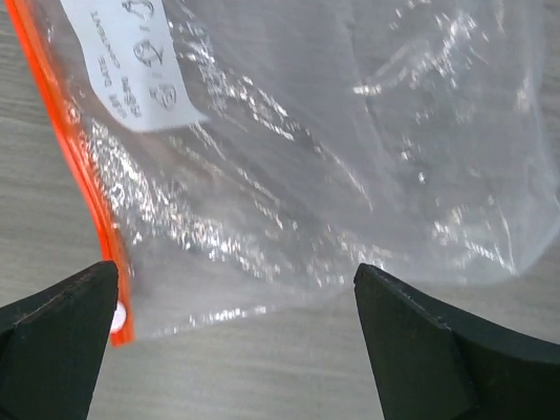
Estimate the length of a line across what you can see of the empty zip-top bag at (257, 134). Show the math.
Real size ≈ 25.8 cm
Opposite edges: (66, 157), (538, 102)
Size in the image = √((538 − 66)² + (157 − 102)²) = 475 px
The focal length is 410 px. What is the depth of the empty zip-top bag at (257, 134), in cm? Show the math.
Distance from the camera = focal length × real size ÷ size in the image = 410 × 25.8 ÷ 475 = 22.3 cm
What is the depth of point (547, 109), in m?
0.22
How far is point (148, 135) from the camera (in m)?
0.22
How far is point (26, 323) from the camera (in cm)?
8.8
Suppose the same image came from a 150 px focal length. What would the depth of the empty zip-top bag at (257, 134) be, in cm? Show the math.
Distance from the camera = focal length × real size ÷ size in the image = 150 × 25.8 ÷ 475 = 8.1 cm
